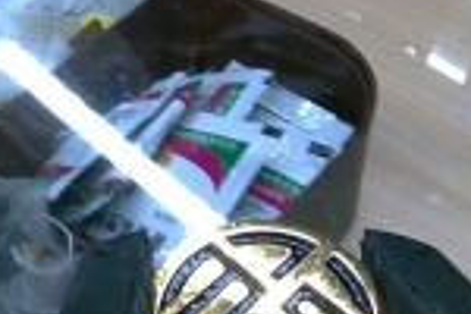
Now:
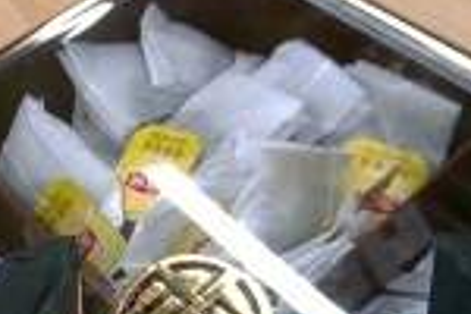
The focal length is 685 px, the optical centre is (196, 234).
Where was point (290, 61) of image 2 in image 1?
out of view
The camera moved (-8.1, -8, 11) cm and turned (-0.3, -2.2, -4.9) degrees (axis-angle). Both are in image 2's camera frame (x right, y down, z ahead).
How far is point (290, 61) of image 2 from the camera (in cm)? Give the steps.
Same point in image 1: out of view, so can't triangulate
Estimated depth ~ 23.0 cm
